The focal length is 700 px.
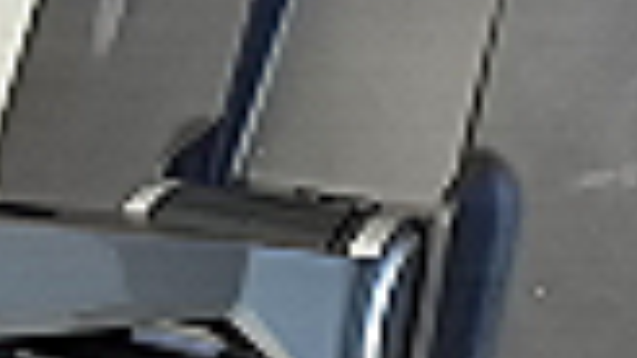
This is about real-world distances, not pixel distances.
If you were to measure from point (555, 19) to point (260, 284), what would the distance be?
10.00 inches

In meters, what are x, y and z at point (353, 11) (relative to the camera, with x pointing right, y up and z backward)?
(0.028, 0.128, -0.550)

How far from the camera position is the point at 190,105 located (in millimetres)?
542

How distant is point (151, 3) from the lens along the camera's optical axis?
1.926 feet

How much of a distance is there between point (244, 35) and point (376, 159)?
0.140 m

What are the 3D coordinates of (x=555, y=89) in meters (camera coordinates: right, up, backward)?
(0.142, 0.054, -0.413)

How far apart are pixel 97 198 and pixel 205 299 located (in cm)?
32.2

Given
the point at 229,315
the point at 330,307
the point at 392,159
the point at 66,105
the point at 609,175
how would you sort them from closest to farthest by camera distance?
1. the point at 229,315
2. the point at 330,307
3. the point at 609,175
4. the point at 392,159
5. the point at 66,105

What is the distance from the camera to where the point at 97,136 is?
57.7 centimetres

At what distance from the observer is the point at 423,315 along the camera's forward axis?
37.7cm

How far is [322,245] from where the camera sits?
365mm

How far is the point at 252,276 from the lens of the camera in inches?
11.71

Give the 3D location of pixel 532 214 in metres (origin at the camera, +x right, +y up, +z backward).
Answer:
(0.124, -0.020, -0.397)

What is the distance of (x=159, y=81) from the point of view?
56.3cm

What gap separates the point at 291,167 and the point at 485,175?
16.6 centimetres

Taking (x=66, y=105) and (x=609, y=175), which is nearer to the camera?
(x=609, y=175)

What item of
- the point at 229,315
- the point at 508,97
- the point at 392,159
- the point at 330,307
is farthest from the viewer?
the point at 392,159

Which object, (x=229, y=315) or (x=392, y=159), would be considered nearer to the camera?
(x=229, y=315)

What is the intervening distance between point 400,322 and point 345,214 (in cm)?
6.6

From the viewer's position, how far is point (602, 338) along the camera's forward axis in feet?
1.193

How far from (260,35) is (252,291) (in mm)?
300

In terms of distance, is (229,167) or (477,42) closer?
(477,42)

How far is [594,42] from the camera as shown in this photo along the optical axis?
41.2 cm
